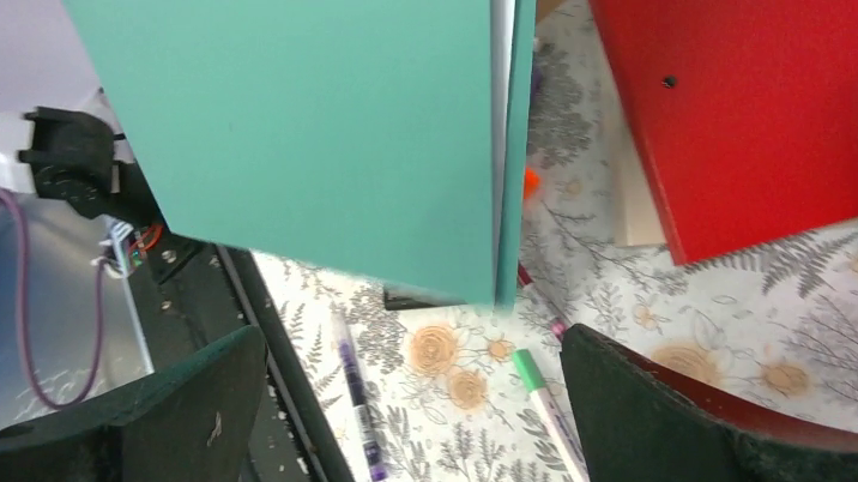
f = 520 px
- Is the stiff red folder right of the gripper or left of it?
- Right.
- In gripper-forward terms, how far away is the stiff red folder from the tips?
- About 205 mm.
